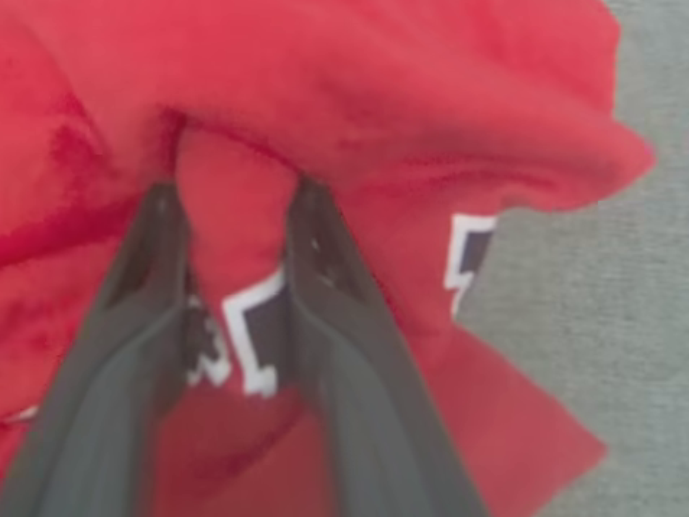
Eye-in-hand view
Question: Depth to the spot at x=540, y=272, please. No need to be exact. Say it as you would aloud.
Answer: twenty-one centimetres

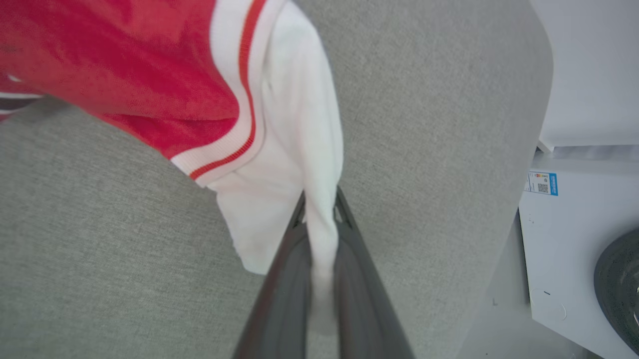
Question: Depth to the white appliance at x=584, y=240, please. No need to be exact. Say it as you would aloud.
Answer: sixty-five centimetres

